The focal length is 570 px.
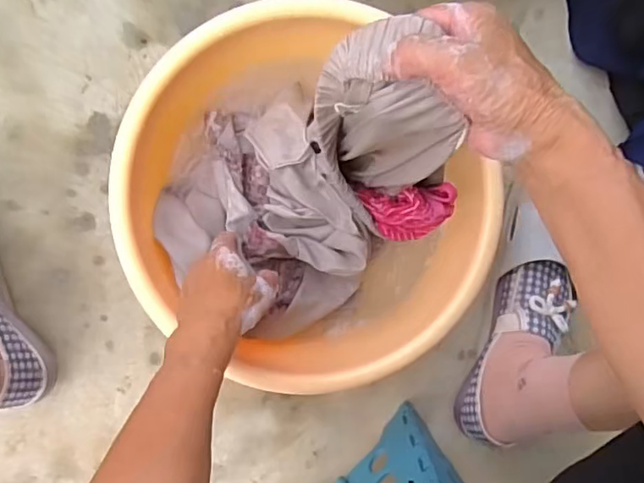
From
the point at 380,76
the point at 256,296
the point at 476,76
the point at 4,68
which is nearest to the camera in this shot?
the point at 476,76

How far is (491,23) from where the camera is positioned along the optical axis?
1.161 feet

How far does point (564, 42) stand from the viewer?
0.70 metres

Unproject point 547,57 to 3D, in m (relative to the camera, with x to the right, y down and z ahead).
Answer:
(0.271, -0.220, 0.704)

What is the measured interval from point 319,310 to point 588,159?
1.154 feet

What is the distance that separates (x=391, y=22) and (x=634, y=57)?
395 mm

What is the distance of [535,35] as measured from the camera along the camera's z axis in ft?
2.28

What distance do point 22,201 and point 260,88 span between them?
0.30 meters

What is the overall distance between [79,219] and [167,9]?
25.8 cm

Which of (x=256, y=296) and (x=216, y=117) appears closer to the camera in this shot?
(x=256, y=296)

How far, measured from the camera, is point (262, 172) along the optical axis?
0.60 meters

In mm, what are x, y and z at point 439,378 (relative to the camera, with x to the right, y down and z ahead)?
(143, 168, 689)

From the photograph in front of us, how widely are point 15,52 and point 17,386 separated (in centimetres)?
36.4

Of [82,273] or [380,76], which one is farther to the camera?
[82,273]

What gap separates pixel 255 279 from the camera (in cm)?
47.4

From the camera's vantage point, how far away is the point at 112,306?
25.79 inches

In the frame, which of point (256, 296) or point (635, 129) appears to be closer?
point (256, 296)

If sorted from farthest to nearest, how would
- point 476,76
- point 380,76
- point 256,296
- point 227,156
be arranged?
point 227,156
point 256,296
point 380,76
point 476,76

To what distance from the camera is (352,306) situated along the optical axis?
2.105 ft

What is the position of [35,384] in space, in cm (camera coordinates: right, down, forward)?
(-29.9, 15.0, 58.4)

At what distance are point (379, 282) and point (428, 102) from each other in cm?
29.3

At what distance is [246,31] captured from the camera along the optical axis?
0.55m

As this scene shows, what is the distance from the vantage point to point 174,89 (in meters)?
0.54
